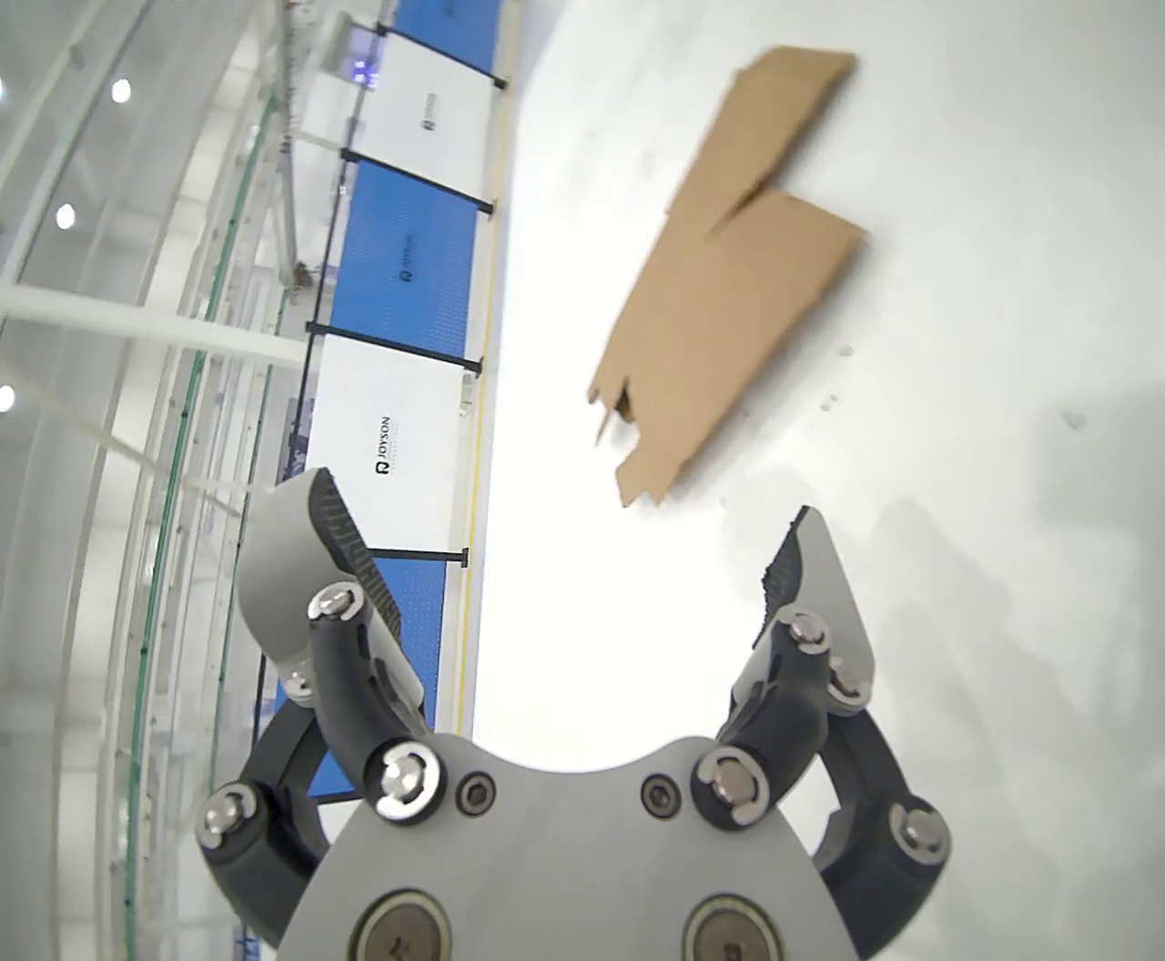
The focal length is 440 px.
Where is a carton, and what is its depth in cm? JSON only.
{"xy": [730, 290], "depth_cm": 20.8}
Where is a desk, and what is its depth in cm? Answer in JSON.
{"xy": [984, 473], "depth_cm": 12.5}
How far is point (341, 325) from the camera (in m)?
2.76
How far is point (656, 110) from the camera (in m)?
0.31
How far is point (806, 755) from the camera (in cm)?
6.7
